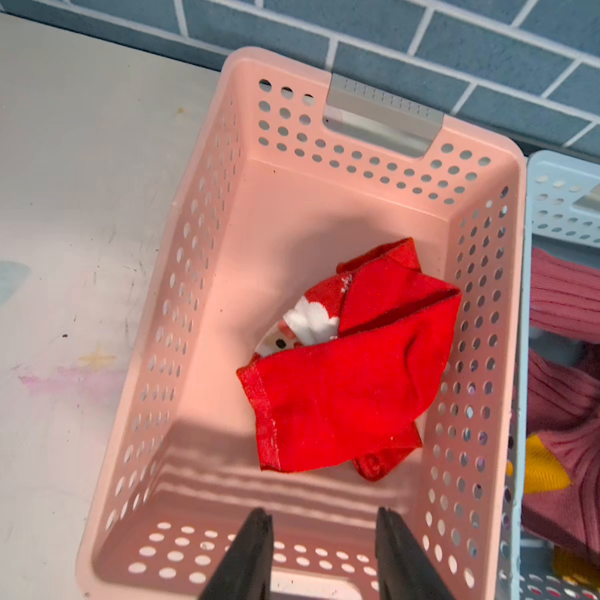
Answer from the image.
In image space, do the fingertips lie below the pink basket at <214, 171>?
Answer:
Yes.
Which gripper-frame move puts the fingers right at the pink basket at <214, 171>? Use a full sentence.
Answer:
I can touch the pink basket at <214, 171> with my fingertips by moving 0.07 meters left, 0.07 meters up and 0.18 meters forward.
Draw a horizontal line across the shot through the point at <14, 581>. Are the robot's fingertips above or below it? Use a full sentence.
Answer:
In the shot, the robot's fingertips are above the point at <14, 581>.
